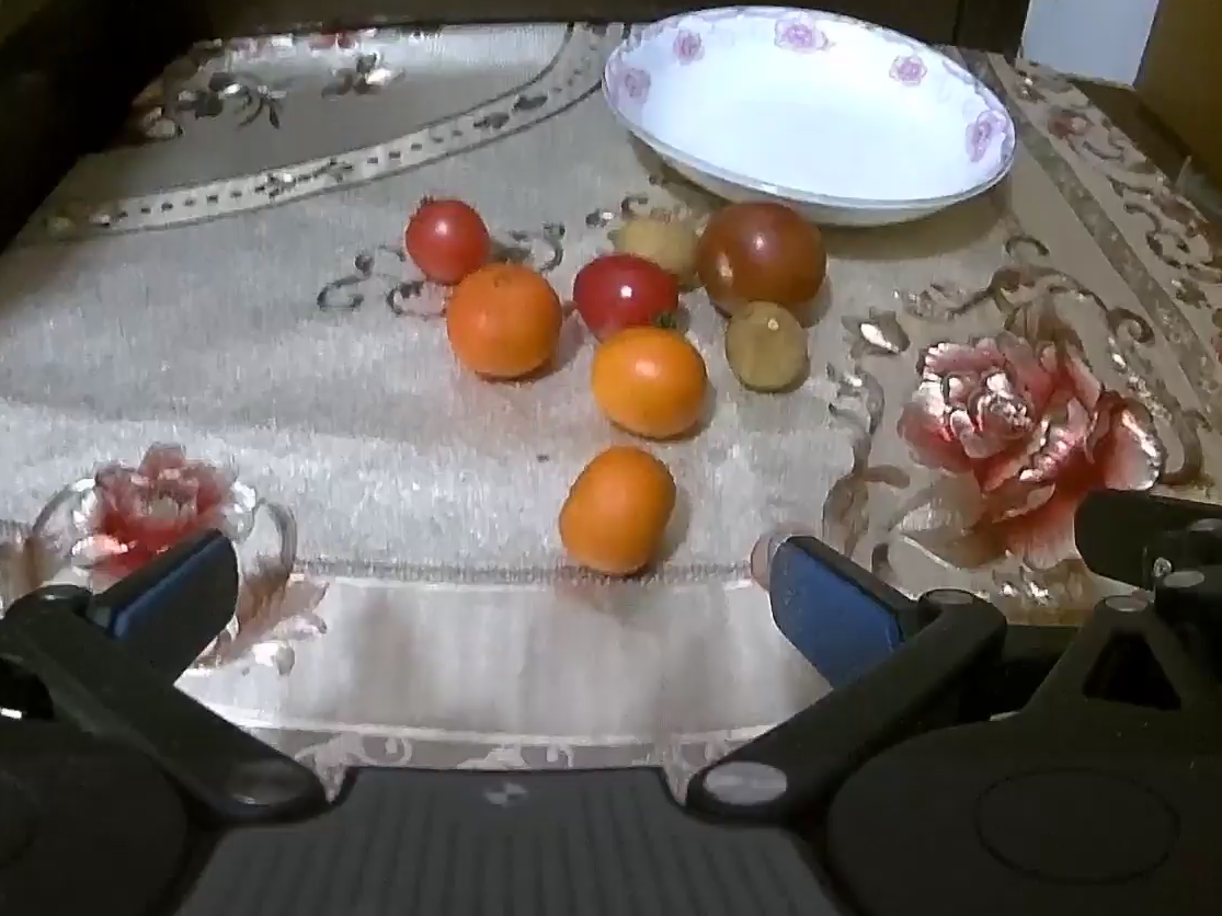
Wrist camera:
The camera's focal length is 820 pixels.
Input: Along the viewing direction, how far away is the white flowered plate?
Output: 34.6 centimetres
Input: What gripper opening do I need for the small orange fruit near x=615, y=517?
Output: 2.4 centimetres
Input: Depth check: which is nearer the camera, the cherry tomato near x=620, y=289 or the small orange fruit near x=615, y=517?
Output: the small orange fruit
